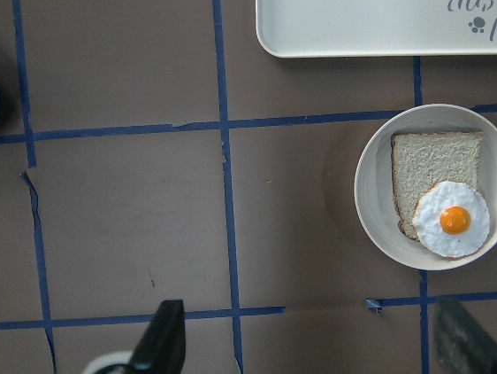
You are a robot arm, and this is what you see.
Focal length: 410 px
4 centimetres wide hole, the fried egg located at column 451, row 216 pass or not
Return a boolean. False
